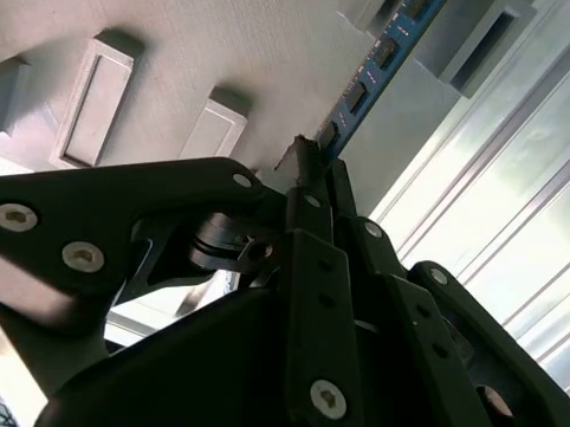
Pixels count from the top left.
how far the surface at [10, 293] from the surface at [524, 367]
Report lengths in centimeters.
Approximately 10.1 centimeters.
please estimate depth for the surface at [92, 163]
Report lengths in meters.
Approximately 0.196 meters.
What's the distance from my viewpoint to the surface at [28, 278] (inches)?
Approximately 2.7 inches.
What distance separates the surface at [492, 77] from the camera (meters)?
Approximately 0.193 meters.
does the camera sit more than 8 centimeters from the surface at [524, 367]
Yes.
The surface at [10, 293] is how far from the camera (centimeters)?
Approximately 7.0 centimeters.
